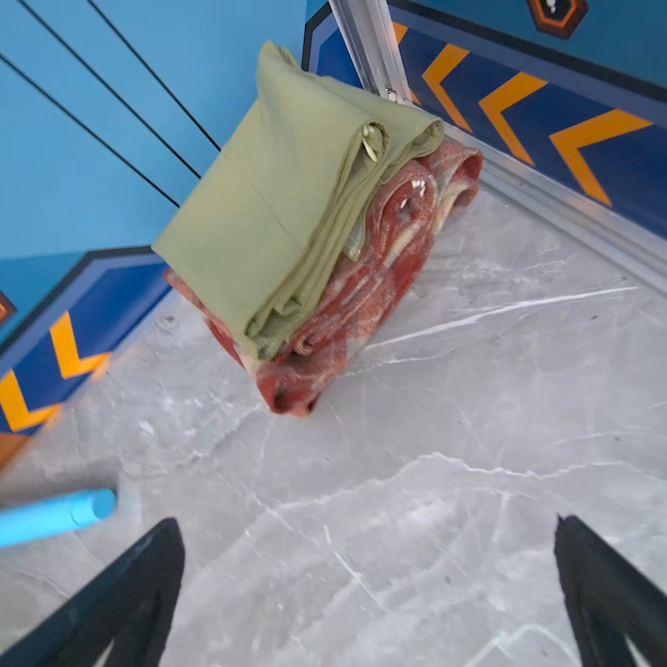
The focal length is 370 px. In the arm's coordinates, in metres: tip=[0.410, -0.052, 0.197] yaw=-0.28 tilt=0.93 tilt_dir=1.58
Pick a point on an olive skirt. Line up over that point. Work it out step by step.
Olive skirt: at (268, 220)
Going straight down, the gripper lands at: (463, 509)
Offset right in the image ≈ -0.115 m
Offset up in the image ≈ 0.194 m
Image right, in the arm's axes = (cos(yaw), sin(yaw)) = (cos(-0.28), sin(-0.28)) = (0.961, -0.276)
Image up, in the arm's axes = (-sin(yaw), cos(yaw)) = (0.276, 0.961)
Move = offset right × image right + offset up × image up = -0.115 × (0.961, -0.276) + 0.194 × (0.276, 0.961) = (-0.057, 0.218) m
Goal = tip + move = (0.410, -0.052) + (-0.057, 0.218) = (0.353, 0.166) m
Distance to move = √((-0.057)² + 0.218²) = 0.225 m
Already lined up (within 0.02 m)? 0.225 ≥ 0.02, so no
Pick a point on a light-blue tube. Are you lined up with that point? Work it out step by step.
Light-blue tube: at (9, 528)
Going straight down, the gripper lands at: (463, 509)
Offset right in the image ≈ -0.411 m
Offset up in the image ≈ -0.014 m
Image right, in the arm's axes = (cos(yaw), sin(yaw)) = (cos(-0.28), sin(-0.28)) = (0.961, -0.276)
Image up, in the arm's axes = (-sin(yaw), cos(yaw)) = (0.276, 0.961)
Move = offset right × image right + offset up × image up = -0.411 × (0.961, -0.276) + (-0.014) × (0.276, 0.961) = (-0.399, 0.100) m
Goal = tip + move = (0.410, -0.052) + (-0.399, 0.100) = (0.011, 0.048) m
Distance to move = √((-0.399)² + 0.100²) = 0.411 m
Lined up (within 0.02 m)? 0.411 ≥ 0.02, so no
